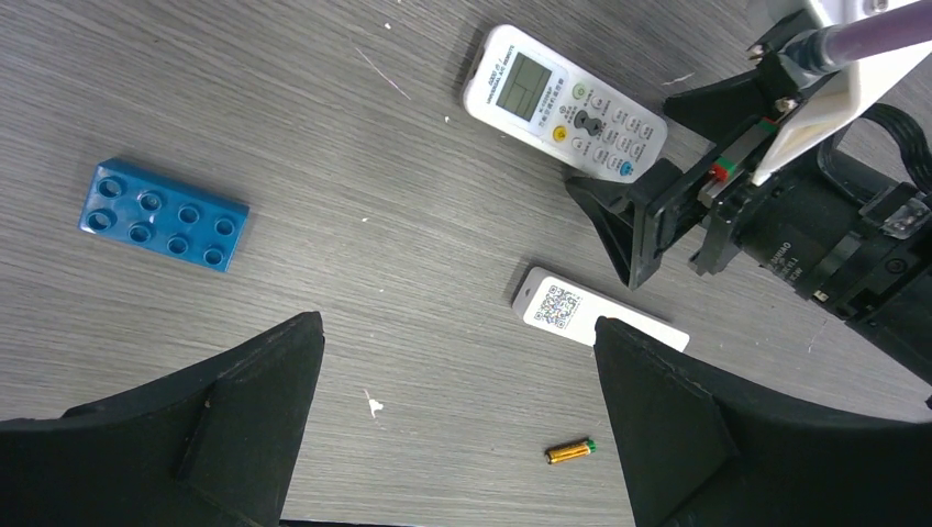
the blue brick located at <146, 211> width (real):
3.5 centimeters
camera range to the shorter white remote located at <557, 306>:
31.2 centimeters
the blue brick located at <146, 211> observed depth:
21.3 centimeters
